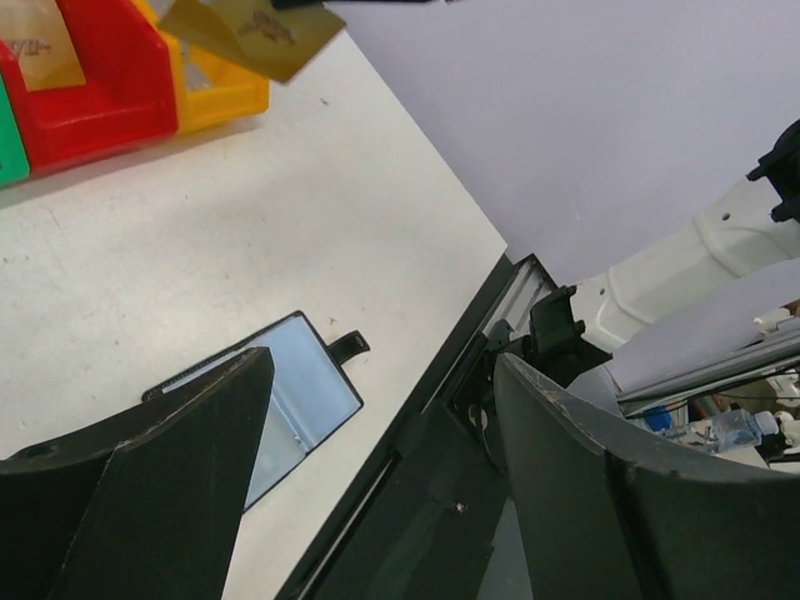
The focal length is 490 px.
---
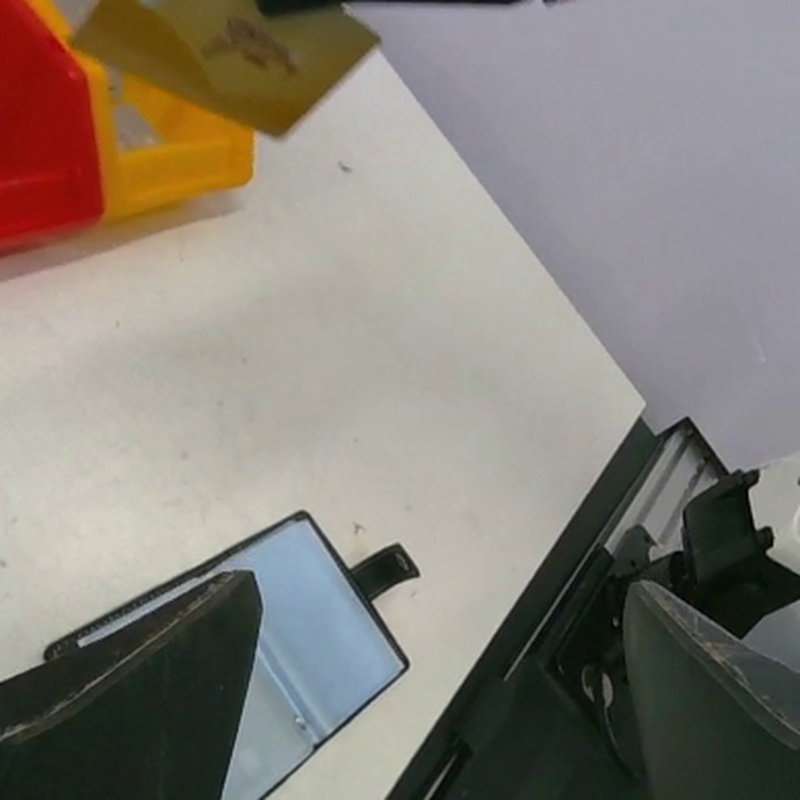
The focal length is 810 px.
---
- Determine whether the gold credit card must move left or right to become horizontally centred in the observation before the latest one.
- Right
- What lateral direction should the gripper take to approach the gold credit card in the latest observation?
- Left
